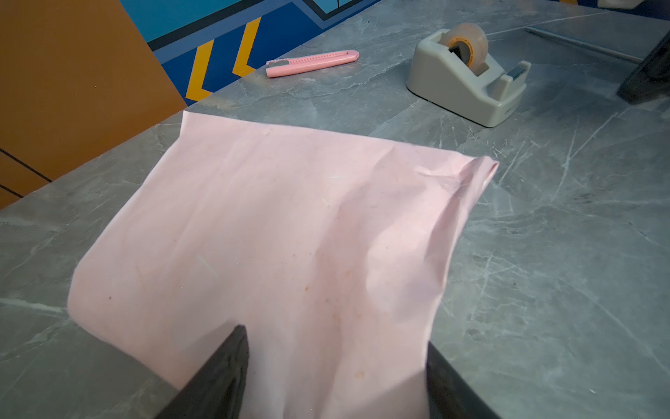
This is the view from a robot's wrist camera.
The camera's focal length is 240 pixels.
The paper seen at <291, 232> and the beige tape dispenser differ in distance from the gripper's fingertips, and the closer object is the paper.
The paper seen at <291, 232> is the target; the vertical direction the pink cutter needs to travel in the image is down.
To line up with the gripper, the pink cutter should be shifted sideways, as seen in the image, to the right.
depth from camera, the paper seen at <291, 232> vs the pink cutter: closer
